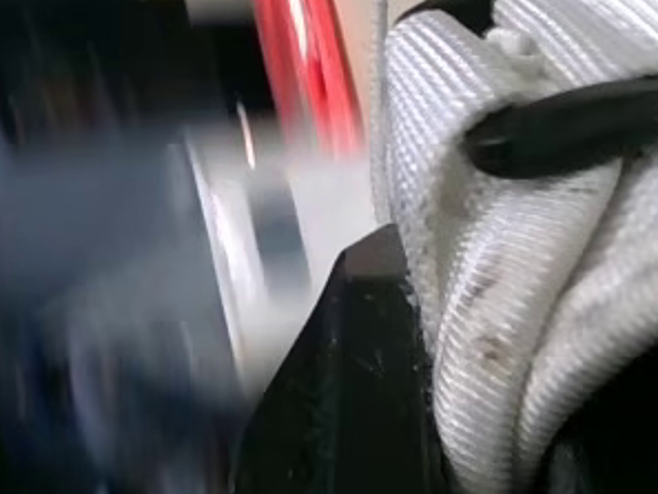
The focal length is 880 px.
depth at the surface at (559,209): 5.9 centimeters.
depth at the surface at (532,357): 5.8 centimeters.
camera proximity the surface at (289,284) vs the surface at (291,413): The surface at (291,413).
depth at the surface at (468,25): 7.7 centimeters.
